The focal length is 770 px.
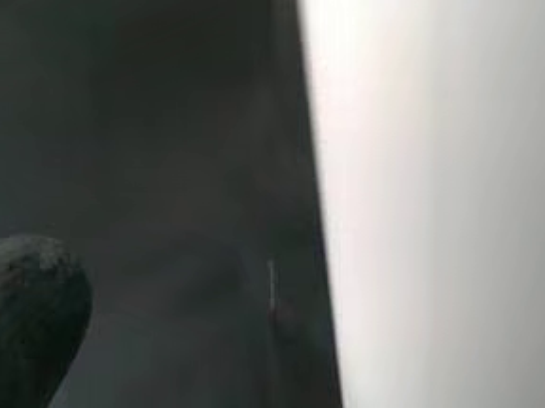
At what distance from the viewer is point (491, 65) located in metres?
0.045

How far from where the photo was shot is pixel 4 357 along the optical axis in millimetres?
73

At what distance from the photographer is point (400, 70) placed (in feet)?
0.160

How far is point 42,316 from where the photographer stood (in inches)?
3.27

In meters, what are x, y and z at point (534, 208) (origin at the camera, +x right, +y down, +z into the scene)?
(0.016, 0.000, 0.049)

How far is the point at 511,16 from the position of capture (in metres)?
0.043

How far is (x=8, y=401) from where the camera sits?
2.94 inches

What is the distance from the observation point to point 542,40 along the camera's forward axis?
4.3 centimetres

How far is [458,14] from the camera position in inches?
1.73

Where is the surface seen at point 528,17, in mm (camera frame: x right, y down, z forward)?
(14, -10, 42)

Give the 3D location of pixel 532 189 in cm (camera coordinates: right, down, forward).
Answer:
(1.6, -0.1, 4.8)

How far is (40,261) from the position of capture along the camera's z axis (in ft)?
0.278
